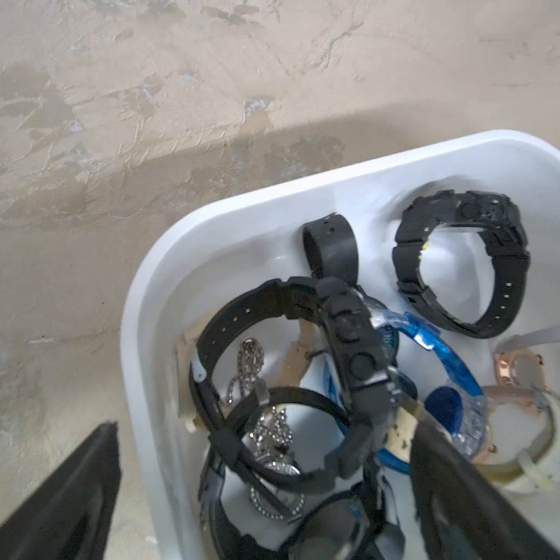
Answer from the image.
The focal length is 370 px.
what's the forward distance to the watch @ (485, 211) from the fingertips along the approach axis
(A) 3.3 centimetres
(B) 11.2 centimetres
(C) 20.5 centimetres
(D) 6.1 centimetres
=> B
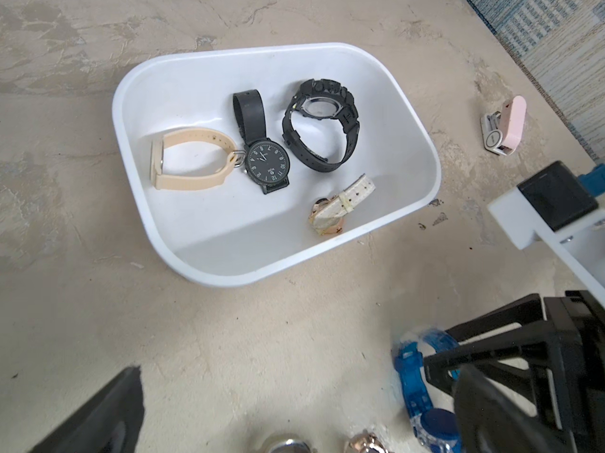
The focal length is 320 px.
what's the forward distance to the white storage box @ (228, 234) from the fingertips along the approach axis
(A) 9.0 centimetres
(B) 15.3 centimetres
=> B
